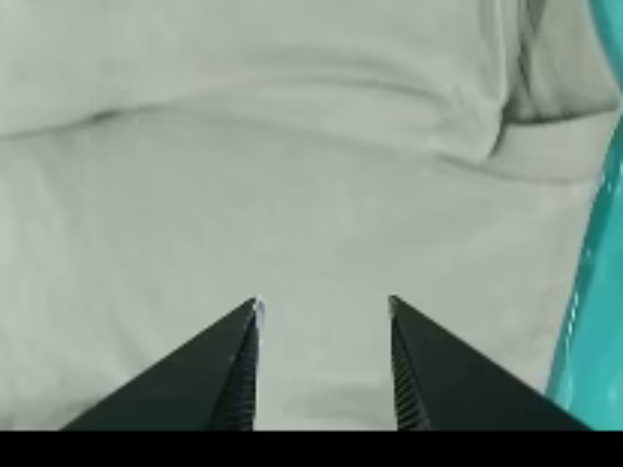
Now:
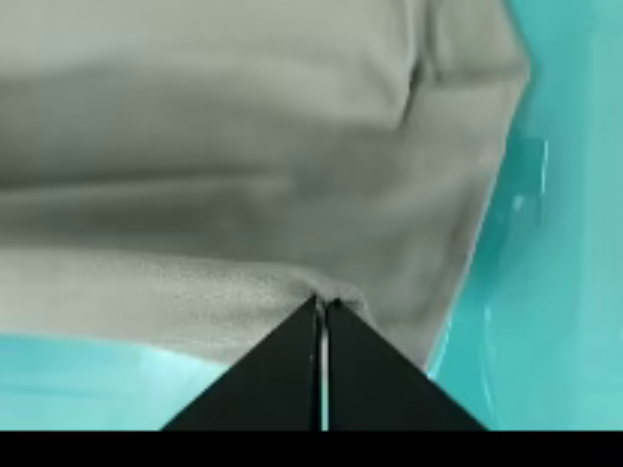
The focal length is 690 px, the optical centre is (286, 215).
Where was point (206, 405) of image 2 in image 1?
on the gripper
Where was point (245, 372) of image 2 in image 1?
on the gripper
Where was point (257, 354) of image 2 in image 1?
on the gripper
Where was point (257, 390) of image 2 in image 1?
on the gripper
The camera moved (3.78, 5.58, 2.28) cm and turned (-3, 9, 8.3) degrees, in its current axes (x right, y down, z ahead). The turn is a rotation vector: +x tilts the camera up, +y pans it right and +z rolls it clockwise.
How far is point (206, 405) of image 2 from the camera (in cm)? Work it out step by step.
Match in image 1: it moves with the camera, so can't triangulate
Depth ~ 11.2 cm
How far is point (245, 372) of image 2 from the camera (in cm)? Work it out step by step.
Match in image 1: it moves with the camera, so can't triangulate
Depth ~ 12.4 cm
